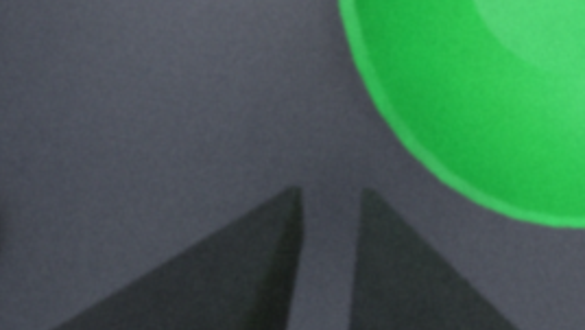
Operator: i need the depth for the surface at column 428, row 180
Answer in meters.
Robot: 0.160 m
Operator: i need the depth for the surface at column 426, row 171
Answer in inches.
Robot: 6.2 in
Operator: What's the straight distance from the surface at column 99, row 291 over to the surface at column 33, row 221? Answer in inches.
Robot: 1.6 in
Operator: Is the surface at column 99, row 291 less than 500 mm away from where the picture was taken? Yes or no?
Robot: Yes
